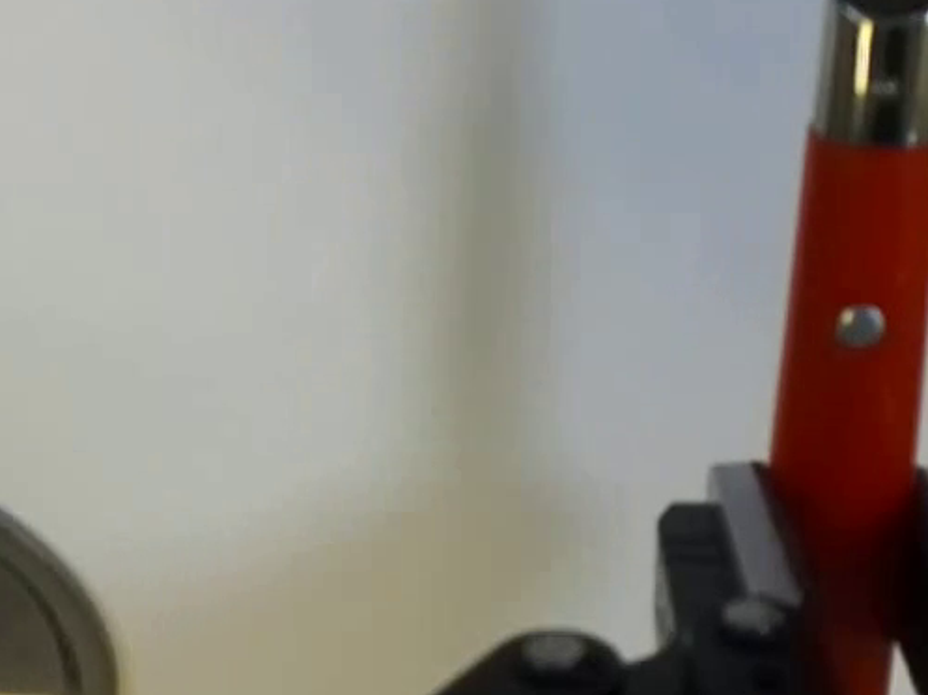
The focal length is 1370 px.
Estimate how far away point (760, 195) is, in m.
0.210
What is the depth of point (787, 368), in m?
0.157
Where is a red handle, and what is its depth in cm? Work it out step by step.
Location: (867, 208)
Edge pixels: (775, 424), (918, 436)
Size in the image = √((918 − 775)² + (436 − 424)²) = 144 px
Actual size ≈ 1.6 cm
Distance = focal length × actual size ÷ size in the image = 1370 × 1.6 ÷ 144 = 15.2 cm
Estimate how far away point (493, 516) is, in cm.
24.4
